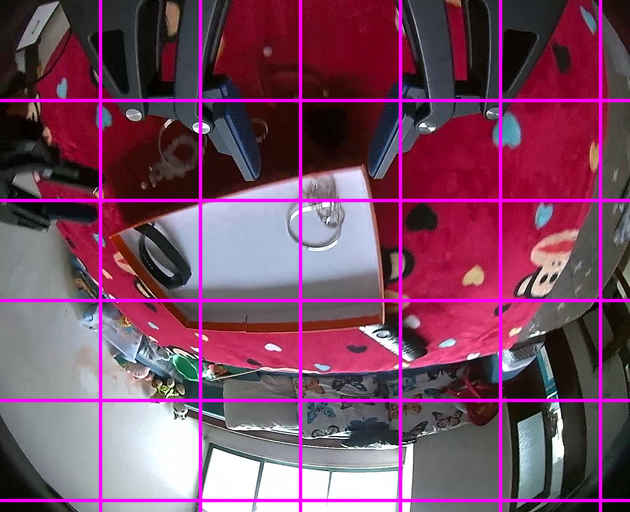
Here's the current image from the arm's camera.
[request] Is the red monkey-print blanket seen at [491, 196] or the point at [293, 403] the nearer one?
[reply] red monkey-print blanket seen at [491, 196]
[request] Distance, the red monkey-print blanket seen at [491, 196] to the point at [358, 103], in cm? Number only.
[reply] 14.6
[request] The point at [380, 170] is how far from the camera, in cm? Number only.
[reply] 10.7
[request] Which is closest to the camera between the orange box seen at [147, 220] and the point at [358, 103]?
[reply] point at [358, 103]
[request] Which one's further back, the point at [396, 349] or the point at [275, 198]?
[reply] point at [396, 349]
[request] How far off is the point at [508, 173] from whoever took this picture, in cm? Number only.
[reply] 16.0
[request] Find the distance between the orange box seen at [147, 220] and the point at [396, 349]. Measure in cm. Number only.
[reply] 36.9
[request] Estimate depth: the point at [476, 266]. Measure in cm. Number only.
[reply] 23.0
